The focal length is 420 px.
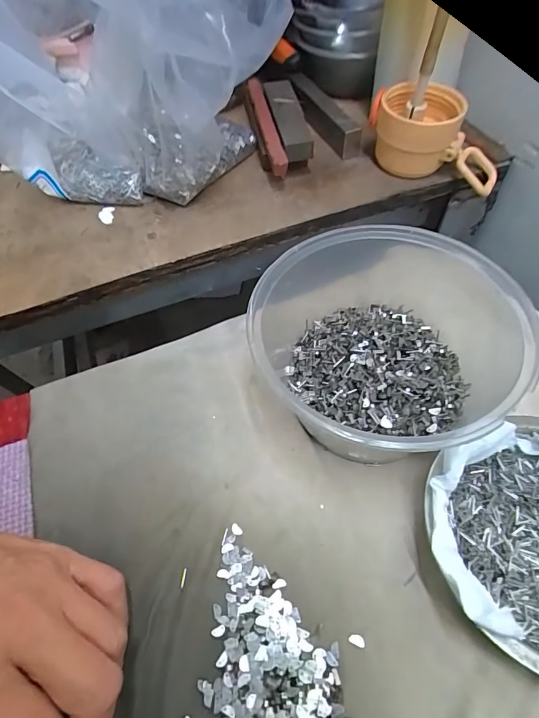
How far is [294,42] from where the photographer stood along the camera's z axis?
39.4cm

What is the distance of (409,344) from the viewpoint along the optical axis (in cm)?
25.7

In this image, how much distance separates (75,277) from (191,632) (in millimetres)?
243

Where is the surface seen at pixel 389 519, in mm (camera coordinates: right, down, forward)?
(66, 88, 228)

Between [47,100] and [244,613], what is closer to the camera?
[244,613]

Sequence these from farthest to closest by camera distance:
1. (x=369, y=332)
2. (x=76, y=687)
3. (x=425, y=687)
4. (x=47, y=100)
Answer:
1. (x=47, y=100)
2. (x=369, y=332)
3. (x=425, y=687)
4. (x=76, y=687)

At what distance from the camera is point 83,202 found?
1.137 ft

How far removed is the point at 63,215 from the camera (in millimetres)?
349

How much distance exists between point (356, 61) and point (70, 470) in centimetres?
40.8

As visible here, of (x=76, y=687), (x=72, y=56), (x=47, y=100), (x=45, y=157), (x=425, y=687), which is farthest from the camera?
(x=72, y=56)

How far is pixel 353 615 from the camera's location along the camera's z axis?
200 mm

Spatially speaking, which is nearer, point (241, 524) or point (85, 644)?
point (85, 644)

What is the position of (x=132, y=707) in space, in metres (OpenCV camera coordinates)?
(-0.060, 0.154, 0.183)

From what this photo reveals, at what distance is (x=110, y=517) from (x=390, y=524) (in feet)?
0.503

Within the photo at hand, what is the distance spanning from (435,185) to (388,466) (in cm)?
23.6

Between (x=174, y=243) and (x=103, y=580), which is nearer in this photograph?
(x=103, y=580)

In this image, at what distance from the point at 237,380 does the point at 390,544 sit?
13.1 cm

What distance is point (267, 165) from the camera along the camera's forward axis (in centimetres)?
36.1

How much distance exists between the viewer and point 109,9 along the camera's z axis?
0.287m

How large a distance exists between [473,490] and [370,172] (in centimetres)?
26.6

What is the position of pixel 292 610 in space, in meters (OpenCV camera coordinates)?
(0.011, 0.122, 0.201)

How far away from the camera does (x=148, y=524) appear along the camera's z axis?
22.8cm

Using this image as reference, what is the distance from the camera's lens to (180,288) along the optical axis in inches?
13.83
